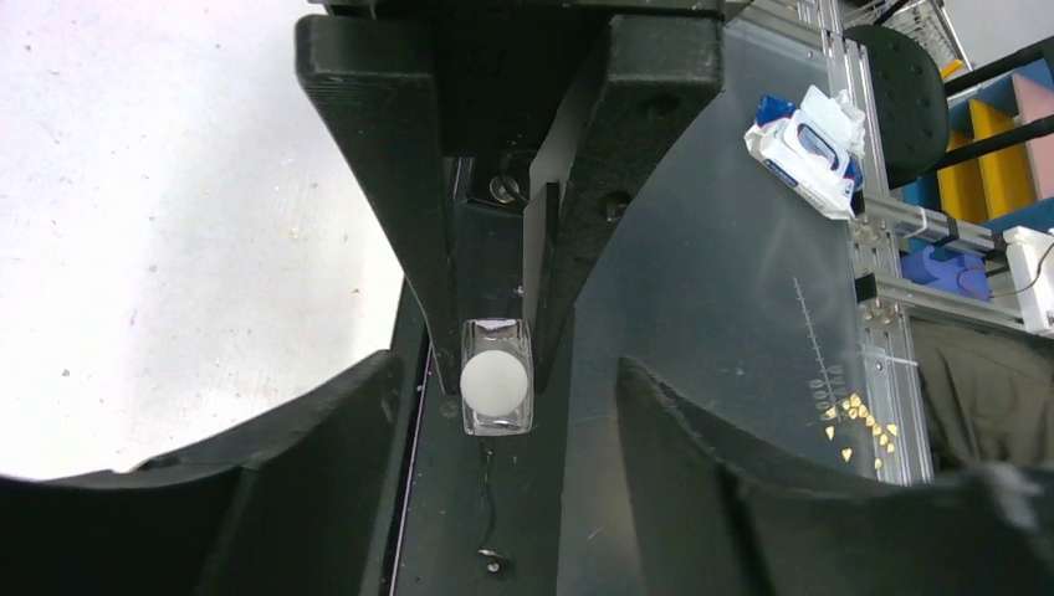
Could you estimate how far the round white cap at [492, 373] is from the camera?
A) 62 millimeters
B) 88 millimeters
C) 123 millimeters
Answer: C
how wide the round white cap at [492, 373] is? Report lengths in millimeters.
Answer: 15 millimeters
